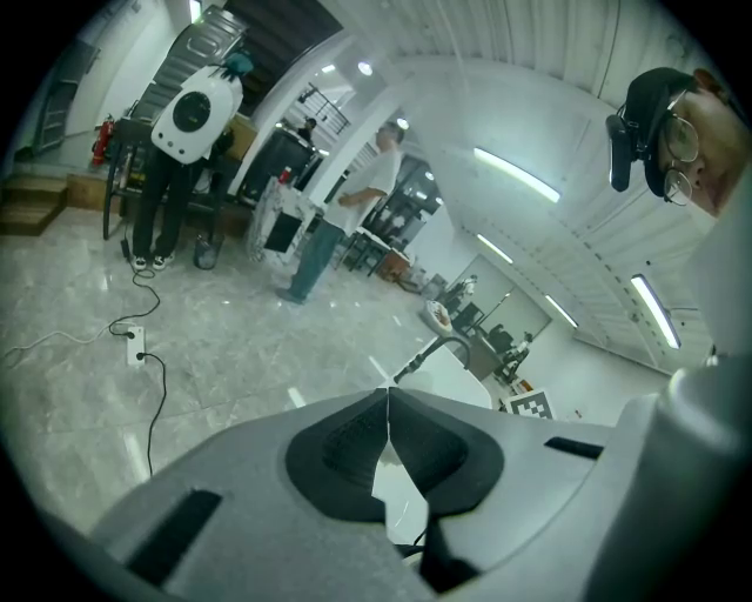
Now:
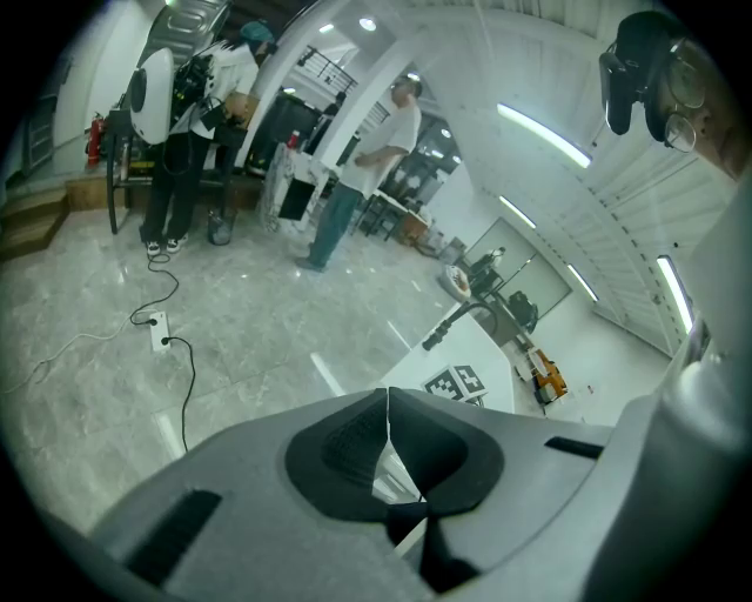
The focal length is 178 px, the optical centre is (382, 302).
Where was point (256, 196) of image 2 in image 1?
[245, 225]
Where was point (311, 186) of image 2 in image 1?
[298, 221]
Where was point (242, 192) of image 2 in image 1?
[231, 219]
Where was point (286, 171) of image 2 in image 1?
[275, 204]
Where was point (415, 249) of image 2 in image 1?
[397, 285]
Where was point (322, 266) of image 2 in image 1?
[303, 298]
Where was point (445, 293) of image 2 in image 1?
[427, 328]
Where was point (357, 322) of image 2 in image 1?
[334, 356]
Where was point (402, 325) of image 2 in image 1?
[380, 359]
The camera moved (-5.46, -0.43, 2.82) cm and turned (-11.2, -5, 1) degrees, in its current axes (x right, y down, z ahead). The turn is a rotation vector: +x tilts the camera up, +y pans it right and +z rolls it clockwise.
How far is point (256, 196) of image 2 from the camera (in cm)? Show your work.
In image 1: (245, 225)
Lens distortion: too large to triangulate
Depth by eye ≈ 158.4 cm
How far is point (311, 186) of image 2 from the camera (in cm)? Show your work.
In image 1: (298, 221)
Lens distortion: too large to triangulate
Depth by eye ≈ 152.6 cm
